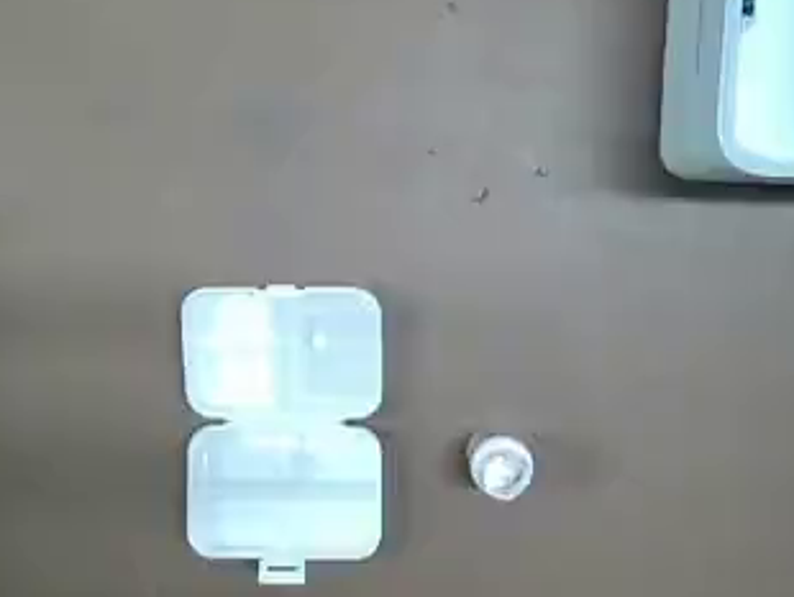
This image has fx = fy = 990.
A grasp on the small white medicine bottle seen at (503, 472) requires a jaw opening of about four centimetres.
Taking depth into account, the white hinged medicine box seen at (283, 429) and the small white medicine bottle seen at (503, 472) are thirteen centimetres apart.
